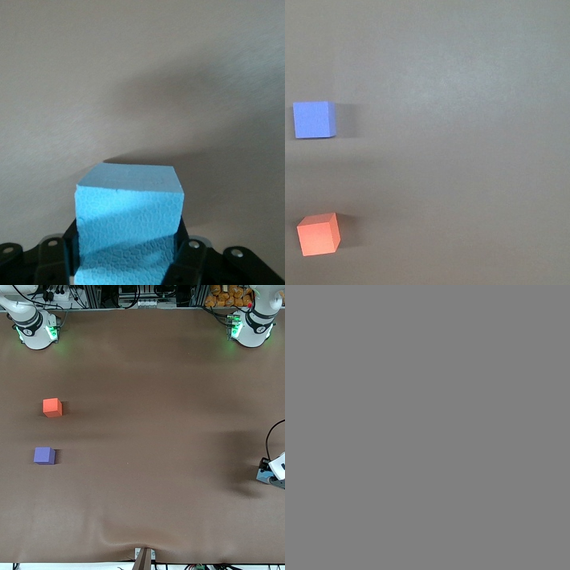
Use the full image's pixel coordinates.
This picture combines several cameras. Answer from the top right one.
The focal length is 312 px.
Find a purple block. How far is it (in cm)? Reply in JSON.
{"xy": [315, 120], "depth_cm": 52.3}
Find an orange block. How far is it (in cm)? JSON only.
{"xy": [319, 233], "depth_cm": 57.1}
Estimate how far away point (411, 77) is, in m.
0.562
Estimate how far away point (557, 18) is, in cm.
53.3
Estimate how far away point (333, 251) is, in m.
0.577
